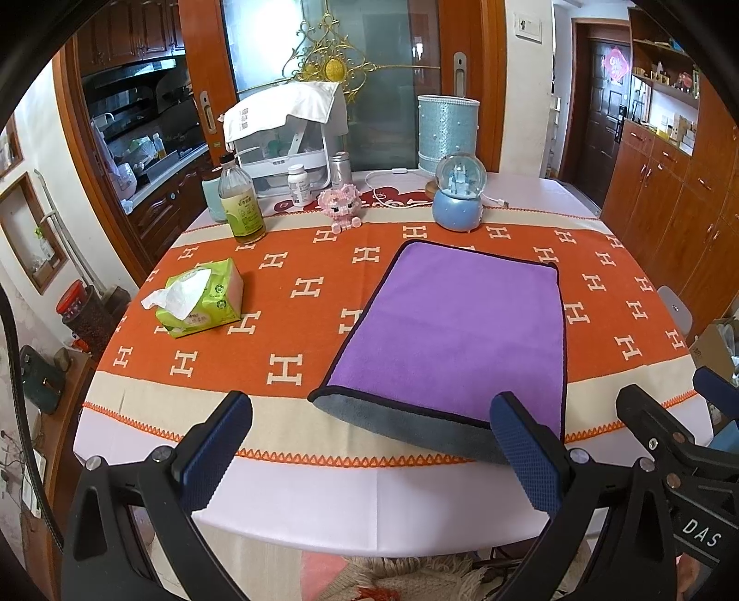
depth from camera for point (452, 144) I'd say 496 millimetres.
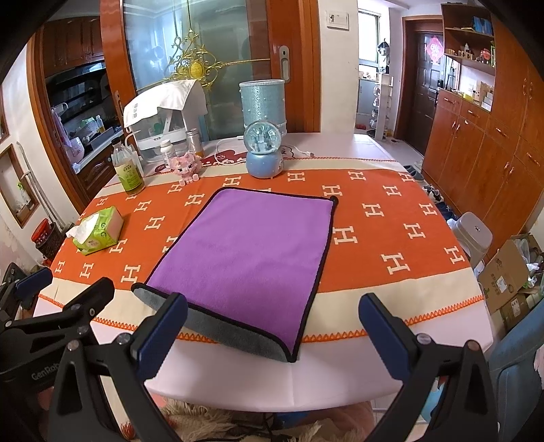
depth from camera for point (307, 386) I'd say 216 millimetres.
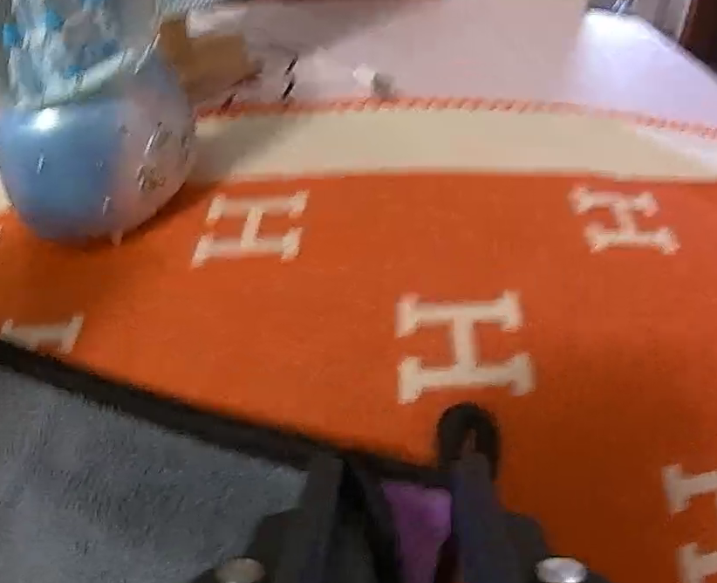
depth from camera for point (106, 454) I'd say 150 millimetres.
